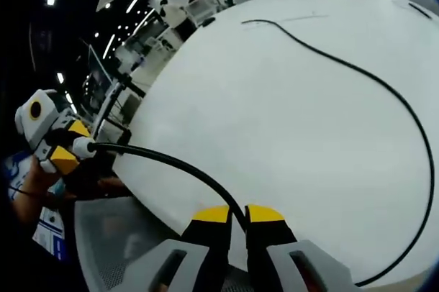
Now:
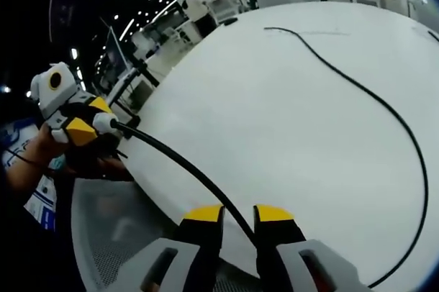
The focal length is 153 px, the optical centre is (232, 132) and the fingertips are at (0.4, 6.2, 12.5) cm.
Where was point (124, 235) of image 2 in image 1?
[133, 252]
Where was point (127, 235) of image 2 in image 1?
[135, 252]
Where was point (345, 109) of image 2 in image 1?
[337, 91]
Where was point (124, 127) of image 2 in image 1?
[111, 146]
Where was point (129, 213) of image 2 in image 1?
[134, 229]
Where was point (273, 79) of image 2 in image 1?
[255, 71]
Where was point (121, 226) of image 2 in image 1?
[128, 243]
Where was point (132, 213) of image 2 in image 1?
[137, 230]
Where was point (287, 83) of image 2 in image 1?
[270, 73]
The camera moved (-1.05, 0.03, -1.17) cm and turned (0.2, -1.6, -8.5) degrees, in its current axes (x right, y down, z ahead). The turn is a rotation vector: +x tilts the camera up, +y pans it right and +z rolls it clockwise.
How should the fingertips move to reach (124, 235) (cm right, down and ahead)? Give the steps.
In image 1: (133, 252)
Lens distortion: too large to triangulate
Estimated depth ≈ 16.8 cm
Right of the camera ≈ -18.8 cm
Down from the camera ≈ 18.0 cm
Offset = (right, down, depth) - fingertips = (-18.8, 18.0, 16.8) - (0.4, 6.2, 12.5) = (-19.2, 11.8, 4.3) cm
Between the fingers? no
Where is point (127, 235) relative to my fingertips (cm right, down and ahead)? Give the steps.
In image 1: (135, 252)
Lens distortion: too large to triangulate
Estimated depth ≈ 17.1 cm
Right of the camera ≈ -18.3 cm
Down from the camera ≈ 18.0 cm
Offset = (right, down, depth) - fingertips = (-18.3, 18.0, 17.1) - (0.4, 6.2, 12.5) = (-18.7, 11.8, 4.6) cm
Between the fingers? no
